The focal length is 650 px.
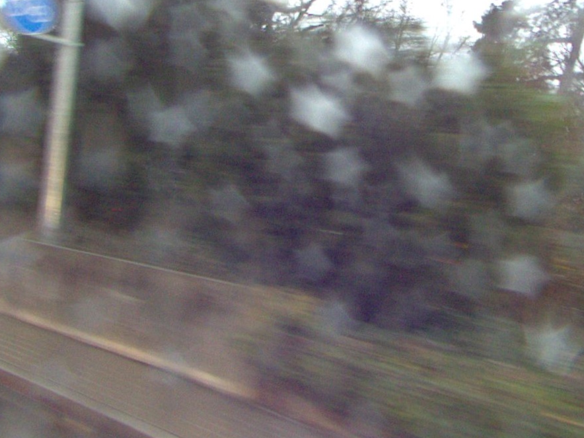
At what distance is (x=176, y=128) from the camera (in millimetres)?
10194

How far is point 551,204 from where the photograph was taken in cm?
590

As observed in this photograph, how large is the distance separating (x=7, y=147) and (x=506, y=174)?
30.8ft

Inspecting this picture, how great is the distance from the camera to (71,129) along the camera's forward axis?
884cm

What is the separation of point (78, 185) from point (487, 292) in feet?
19.1

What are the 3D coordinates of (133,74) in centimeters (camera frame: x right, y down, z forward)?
(-232, -205, 987)

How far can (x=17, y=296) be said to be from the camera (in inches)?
275

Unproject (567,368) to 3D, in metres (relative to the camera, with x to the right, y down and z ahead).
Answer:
(2.61, 1.35, 5.97)

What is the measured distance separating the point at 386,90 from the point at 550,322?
459 centimetres

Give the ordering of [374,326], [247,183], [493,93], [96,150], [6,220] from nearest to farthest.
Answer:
[493,93]
[374,326]
[247,183]
[96,150]
[6,220]

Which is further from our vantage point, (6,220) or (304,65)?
(6,220)

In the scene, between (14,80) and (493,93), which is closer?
(493,93)

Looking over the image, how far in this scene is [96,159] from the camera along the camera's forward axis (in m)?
9.59

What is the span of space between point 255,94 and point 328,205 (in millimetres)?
1602

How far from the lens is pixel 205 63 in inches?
394

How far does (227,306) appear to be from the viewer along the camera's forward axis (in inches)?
203

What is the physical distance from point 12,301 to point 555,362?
5.59 m

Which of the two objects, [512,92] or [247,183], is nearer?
[512,92]

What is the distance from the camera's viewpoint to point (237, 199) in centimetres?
659

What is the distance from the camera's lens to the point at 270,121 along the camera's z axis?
20.6ft

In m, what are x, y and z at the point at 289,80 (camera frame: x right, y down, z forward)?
(-0.02, -1.30, 6.41)

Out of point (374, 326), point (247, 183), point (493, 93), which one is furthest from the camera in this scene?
point (247, 183)

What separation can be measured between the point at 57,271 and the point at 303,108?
289 centimetres
